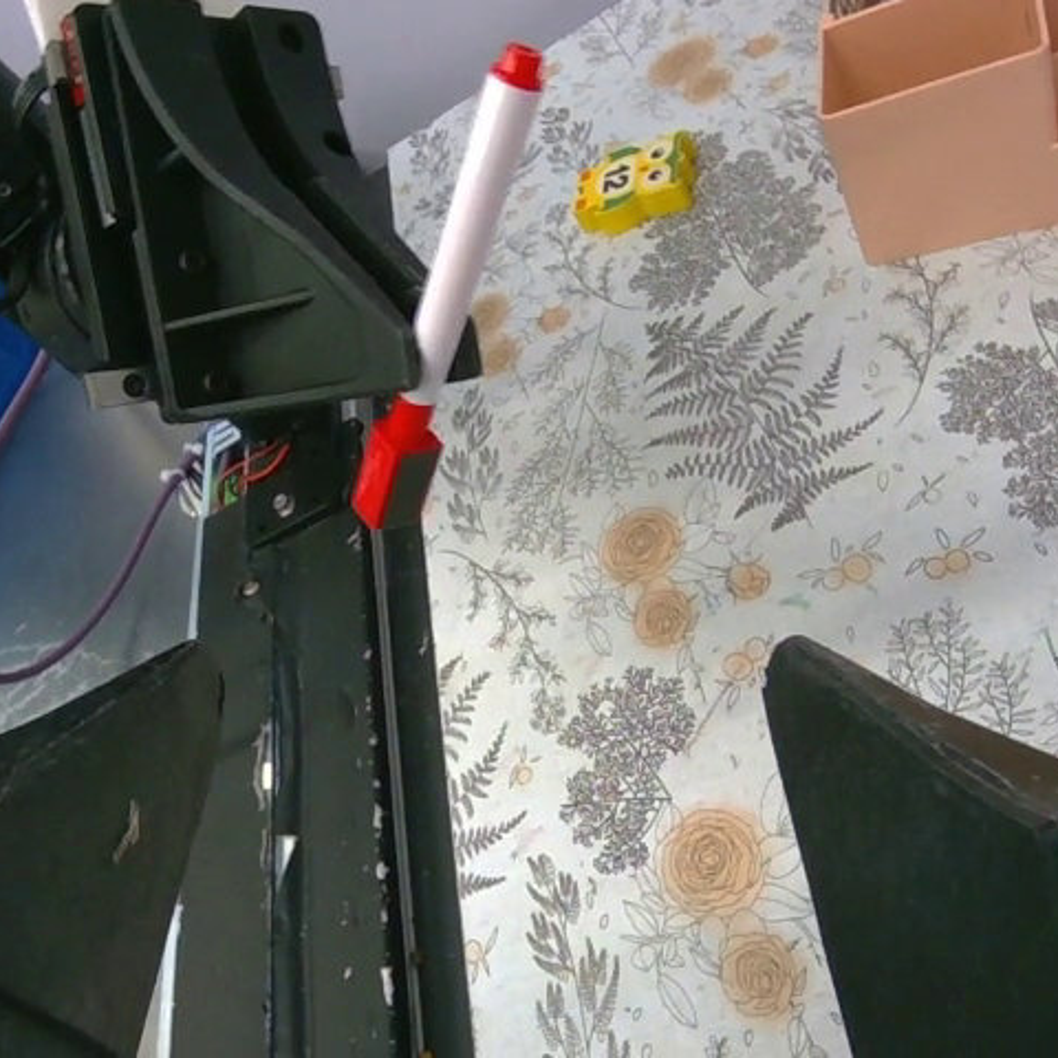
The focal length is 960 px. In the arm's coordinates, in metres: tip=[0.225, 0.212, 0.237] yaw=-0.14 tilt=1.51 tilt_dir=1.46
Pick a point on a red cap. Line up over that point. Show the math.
Red cap: pixel (519, 67)
Going straight down, the gripper lands at: (850, 956)
Error right in the image ≈ 0.029 m (measured in the arm's xy plane; from this camera angle, the point appears left of the landing spot)
Error up in the image ≈ 0.084 m
Image right, in the arm's axes = (cos(yaw), sin(yaw)) = (cos(-0.14), sin(-0.14)) = (0.990, -0.140)
Image up, in the arm's axes = (-sin(yaw), cos(yaw)) = (0.140, 0.990)
Move = error right · image right + error up · image up = 0.029 · (0.990, -0.140) + 0.084 · (0.140, 0.990) = (0.040, 0.079) m
Target = tip + move = (0.225, 0.212) + (0.040, 0.079) = (0.265, 0.291) m
Distance to move = √(0.040² + 0.079²) = 0.089 m
Lined up before the move (within 0.02 m)? 0.089 ≥ 0.02, so no
